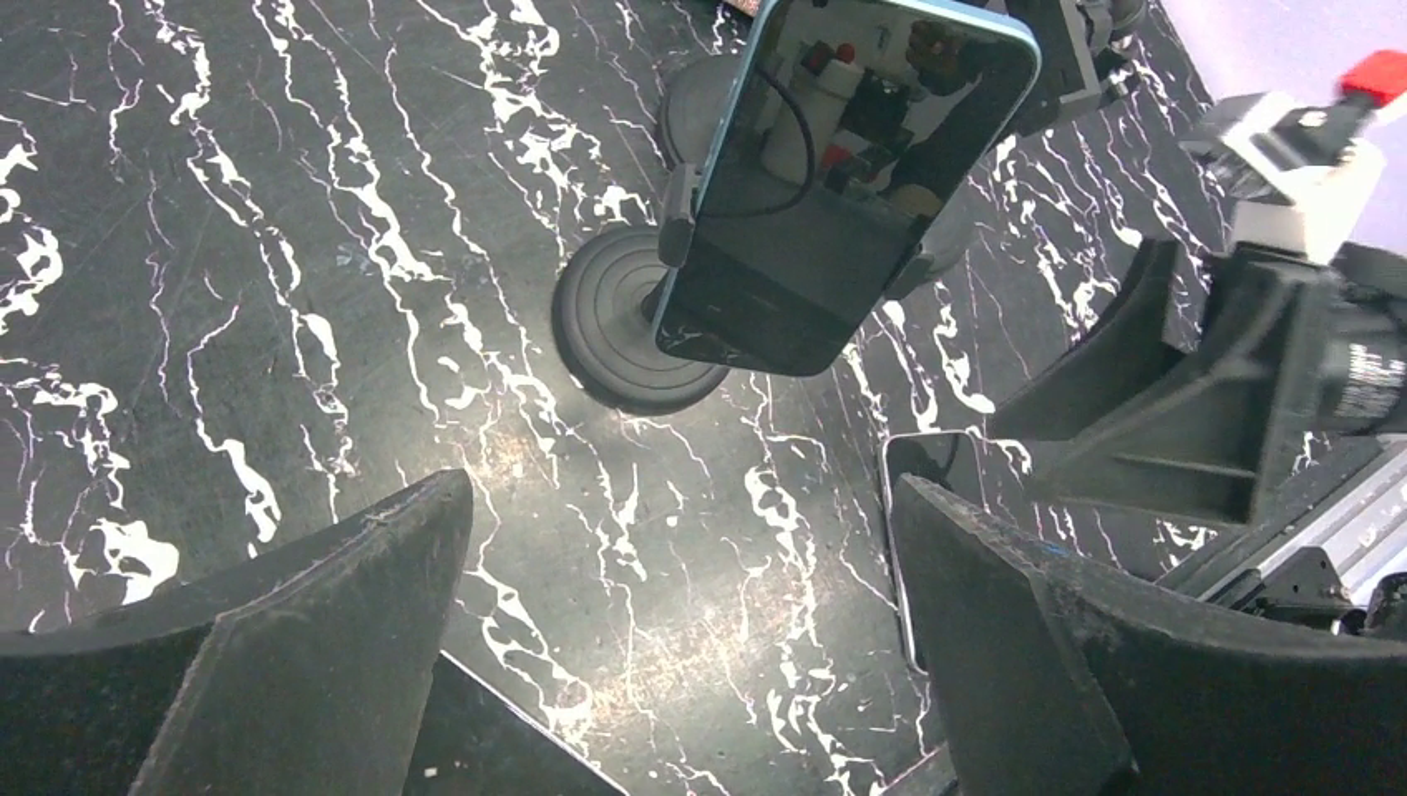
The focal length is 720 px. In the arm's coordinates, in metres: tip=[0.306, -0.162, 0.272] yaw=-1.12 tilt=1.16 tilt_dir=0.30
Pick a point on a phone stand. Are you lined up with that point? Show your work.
Phone stand: pixel (608, 294)
Where the gripper would land if lowered vertically: (528, 553)
Error right in the image ~ 0.033 m
Error up in the image ~ 0.144 m
Image right, in the arm's axes = (cos(yaw), sin(yaw)) = (cos(-1.12), sin(-1.12)) = (0.436, -0.900)
Image up, in the arm's axes = (-sin(yaw), cos(yaw)) = (0.900, 0.436)
Move = error right * image right + error up * image up = 0.033 * (0.436, -0.900) + 0.144 * (0.900, 0.436) = (0.144, 0.033) m
Goal = tip + move = (0.306, -0.162) + (0.144, 0.033) = (0.450, -0.129) m
Length of the move = sqrt(0.144**2 + 0.033**2) = 0.148 m
Lined up (within 0.02 m)? 0.148 >= 0.02, so no
